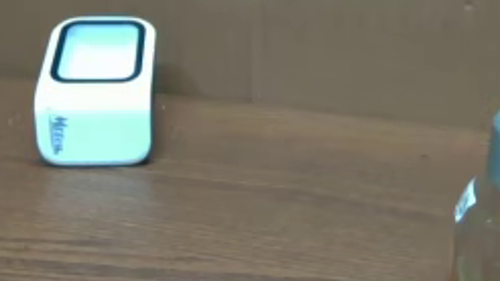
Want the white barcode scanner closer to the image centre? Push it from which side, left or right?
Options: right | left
left
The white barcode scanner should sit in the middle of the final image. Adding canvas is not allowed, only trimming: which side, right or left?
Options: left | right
right
